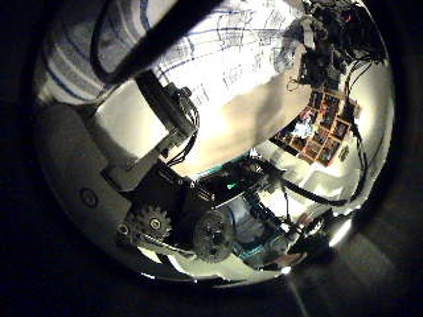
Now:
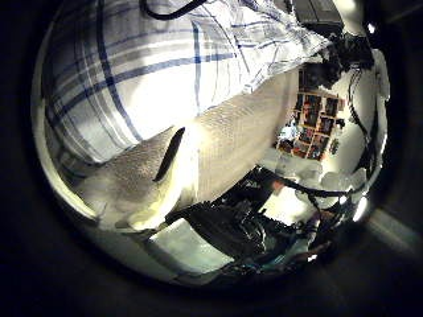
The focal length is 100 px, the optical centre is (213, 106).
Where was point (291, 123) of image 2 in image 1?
[306, 121]
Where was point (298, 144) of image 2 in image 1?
[310, 143]
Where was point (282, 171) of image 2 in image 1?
[273, 161]
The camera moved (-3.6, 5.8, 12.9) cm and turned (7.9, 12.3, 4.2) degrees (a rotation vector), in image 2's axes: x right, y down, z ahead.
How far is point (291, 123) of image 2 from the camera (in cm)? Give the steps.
Match in image 1: (306, 121)
Lens distortion: too large to triangulate
Depth ≈ 135.9 cm
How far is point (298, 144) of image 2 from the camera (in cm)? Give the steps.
Match in image 1: (310, 143)
Lens distortion: too large to triangulate
Depth ≈ 177.7 cm
